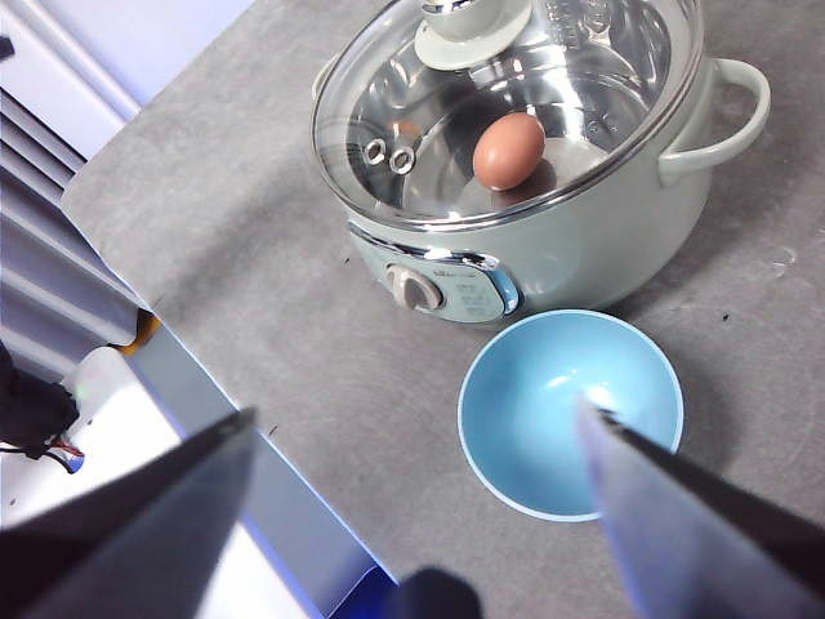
finger alignment to the egg:
Right by 5.7 centimetres; up by 2.9 centimetres
the steamer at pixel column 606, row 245 sideways correction:
Right by 10.2 centimetres
gripper approach offset of the steamer:
19.6 centimetres
